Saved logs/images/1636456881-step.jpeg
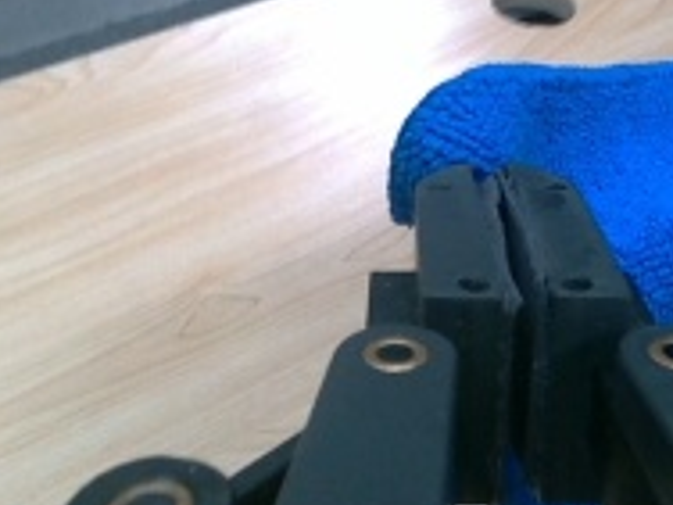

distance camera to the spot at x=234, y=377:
28.0 cm.
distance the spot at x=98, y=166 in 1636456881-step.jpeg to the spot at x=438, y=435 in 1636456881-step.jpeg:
31.5 cm.
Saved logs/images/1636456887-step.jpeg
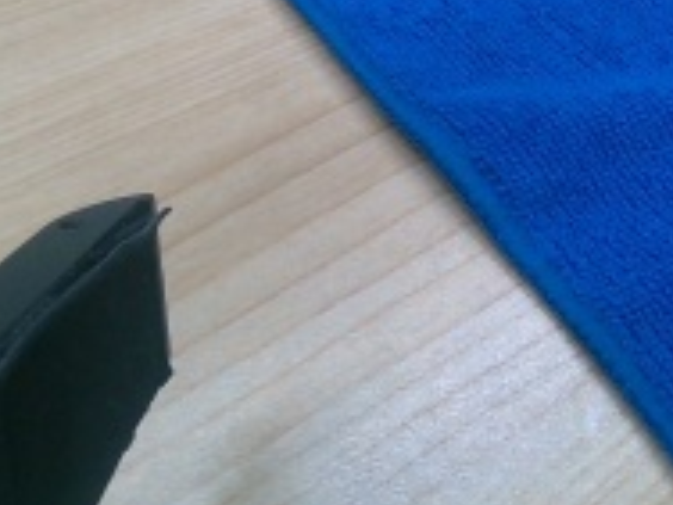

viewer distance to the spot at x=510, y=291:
14.1 cm.
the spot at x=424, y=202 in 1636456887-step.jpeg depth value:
15.2 cm.
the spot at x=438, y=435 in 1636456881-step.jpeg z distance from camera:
6.2 cm.
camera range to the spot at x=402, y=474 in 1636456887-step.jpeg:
12.7 cm.
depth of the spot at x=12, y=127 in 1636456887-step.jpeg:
16.8 cm.
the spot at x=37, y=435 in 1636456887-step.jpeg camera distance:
7.0 cm.
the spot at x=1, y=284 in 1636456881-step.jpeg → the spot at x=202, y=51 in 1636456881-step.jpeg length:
16.3 cm.
